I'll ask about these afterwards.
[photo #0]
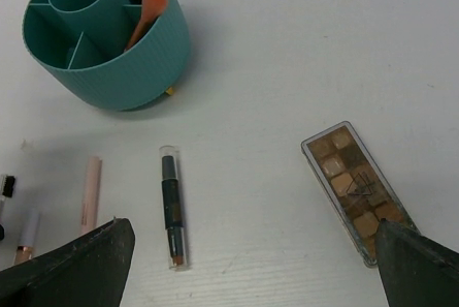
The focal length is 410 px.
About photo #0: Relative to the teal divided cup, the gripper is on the right.
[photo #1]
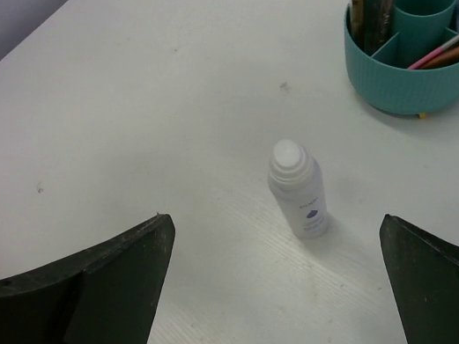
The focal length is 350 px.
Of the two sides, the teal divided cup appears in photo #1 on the right.
